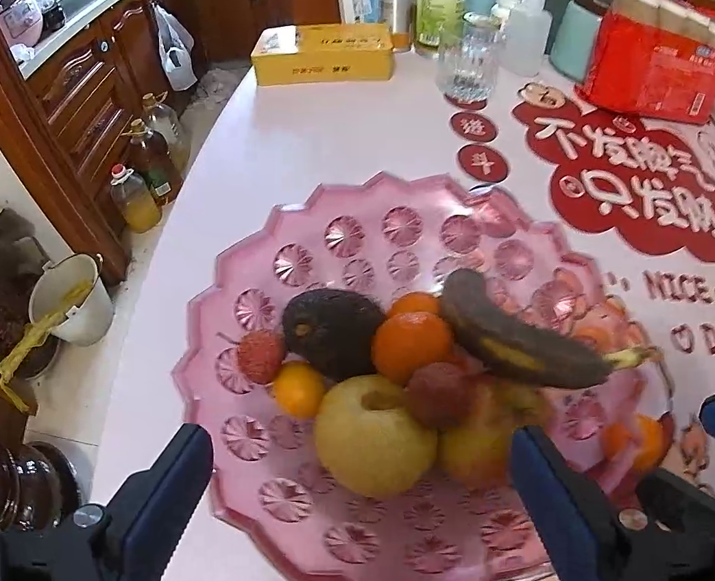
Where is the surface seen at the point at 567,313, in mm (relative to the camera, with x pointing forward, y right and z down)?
(259, 141, 14)

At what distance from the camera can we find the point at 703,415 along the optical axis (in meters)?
0.12

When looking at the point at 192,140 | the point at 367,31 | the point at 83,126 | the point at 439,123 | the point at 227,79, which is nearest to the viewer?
the point at 439,123

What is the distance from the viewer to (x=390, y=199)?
30.1 centimetres

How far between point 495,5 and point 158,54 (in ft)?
4.77

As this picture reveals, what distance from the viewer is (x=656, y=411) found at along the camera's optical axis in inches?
10.32

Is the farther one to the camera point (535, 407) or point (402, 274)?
point (402, 274)

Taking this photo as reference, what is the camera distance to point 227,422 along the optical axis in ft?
0.73

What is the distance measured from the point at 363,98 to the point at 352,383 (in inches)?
15.13

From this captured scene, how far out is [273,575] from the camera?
214mm

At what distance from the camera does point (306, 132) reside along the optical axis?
44.3 cm

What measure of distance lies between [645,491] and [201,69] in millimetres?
2242

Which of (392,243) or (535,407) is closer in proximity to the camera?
(535,407)

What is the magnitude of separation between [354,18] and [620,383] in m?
0.60

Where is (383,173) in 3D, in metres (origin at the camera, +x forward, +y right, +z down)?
(0.298, 0.019, -0.085)

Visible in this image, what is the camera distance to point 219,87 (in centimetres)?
180.6

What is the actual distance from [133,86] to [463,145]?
4.605 feet

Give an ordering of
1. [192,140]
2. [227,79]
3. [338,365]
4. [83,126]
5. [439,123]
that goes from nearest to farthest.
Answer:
[338,365], [439,123], [83,126], [192,140], [227,79]

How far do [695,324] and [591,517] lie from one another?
1.170 ft

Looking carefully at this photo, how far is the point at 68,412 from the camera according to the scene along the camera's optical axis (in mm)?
996

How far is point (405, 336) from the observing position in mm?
218

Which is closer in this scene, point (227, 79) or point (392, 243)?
point (392, 243)

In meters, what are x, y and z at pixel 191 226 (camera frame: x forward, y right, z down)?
(0.371, -0.155, -0.062)
